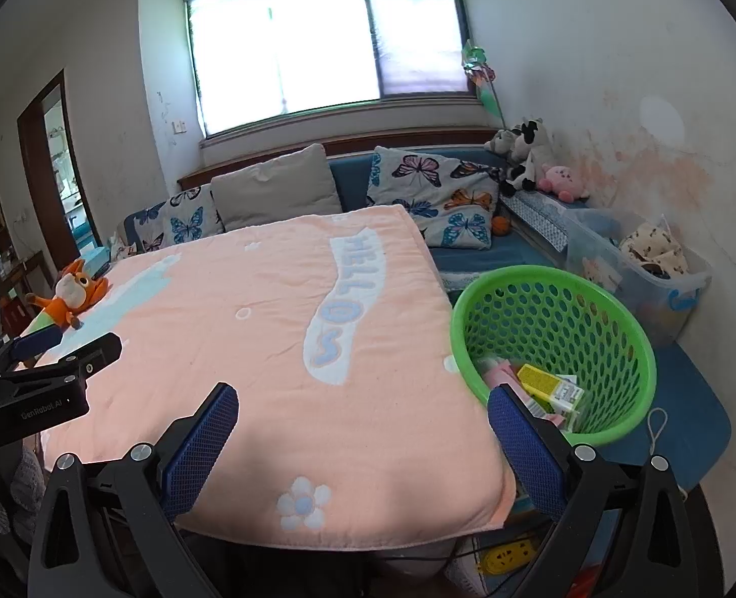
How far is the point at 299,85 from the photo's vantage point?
5.862 ft

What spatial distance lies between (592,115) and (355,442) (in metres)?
1.288

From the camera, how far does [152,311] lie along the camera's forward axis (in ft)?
1.540

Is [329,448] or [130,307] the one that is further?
[130,307]

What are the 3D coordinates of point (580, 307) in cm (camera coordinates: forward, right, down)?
(37.4, 30.8, 1.3)

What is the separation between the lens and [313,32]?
1.568 meters

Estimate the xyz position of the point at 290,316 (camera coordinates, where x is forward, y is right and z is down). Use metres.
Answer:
(0.400, -0.101, 0.023)

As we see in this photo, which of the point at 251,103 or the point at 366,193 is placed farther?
the point at 251,103

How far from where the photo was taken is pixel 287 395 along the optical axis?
288 millimetres

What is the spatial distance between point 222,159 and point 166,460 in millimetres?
2382

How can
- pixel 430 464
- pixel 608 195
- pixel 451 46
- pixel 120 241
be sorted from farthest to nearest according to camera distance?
pixel 451 46, pixel 120 241, pixel 608 195, pixel 430 464

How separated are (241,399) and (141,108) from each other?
1947mm

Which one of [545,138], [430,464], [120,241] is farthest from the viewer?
[120,241]

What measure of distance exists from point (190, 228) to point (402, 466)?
1532 millimetres

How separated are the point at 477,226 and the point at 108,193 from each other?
2.226m

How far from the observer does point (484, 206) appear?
1.251 metres

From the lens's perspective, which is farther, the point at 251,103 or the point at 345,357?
the point at 251,103

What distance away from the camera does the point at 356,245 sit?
0.572 meters

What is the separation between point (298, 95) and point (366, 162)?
106.6 cm

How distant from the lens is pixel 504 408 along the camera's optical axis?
97mm

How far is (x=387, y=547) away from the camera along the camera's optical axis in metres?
0.177

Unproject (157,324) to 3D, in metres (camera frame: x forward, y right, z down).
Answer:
(0.427, -0.348, 0.043)

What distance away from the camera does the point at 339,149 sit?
1.587 metres
